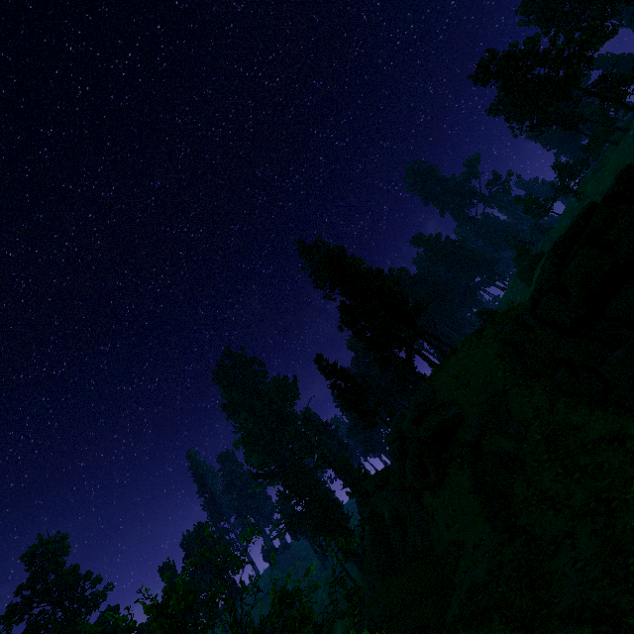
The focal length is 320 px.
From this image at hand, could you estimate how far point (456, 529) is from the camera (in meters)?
19.1

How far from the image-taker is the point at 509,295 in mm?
73688

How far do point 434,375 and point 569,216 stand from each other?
180ft

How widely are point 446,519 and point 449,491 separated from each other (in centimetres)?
241

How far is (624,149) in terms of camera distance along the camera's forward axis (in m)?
49.4

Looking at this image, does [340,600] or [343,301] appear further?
[340,600]

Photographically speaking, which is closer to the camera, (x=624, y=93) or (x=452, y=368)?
(x=452, y=368)

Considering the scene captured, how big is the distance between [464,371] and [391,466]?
66.0 feet

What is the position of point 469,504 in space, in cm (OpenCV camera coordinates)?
(860, 1061, 1792)

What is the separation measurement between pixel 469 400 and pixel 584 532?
27.1 ft

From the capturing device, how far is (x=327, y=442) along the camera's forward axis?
68.5 metres

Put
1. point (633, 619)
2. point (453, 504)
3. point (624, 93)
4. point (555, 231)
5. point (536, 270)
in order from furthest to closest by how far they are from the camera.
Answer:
1. point (555, 231)
2. point (536, 270)
3. point (624, 93)
4. point (453, 504)
5. point (633, 619)

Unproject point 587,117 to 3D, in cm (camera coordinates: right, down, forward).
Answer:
(6560, -4833, 7675)

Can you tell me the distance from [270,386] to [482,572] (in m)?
58.8

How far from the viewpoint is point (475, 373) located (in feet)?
64.1

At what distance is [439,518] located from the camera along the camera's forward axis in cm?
2205

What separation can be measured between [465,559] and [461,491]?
10.7 ft

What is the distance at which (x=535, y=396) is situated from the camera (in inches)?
620

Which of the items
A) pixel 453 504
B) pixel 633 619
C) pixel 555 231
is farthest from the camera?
pixel 555 231

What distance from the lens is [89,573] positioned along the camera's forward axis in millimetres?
71125

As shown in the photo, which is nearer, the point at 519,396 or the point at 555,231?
the point at 519,396

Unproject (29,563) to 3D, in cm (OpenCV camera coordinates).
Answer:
(-6253, 5349, 6888)

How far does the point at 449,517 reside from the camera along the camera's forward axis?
2019 centimetres
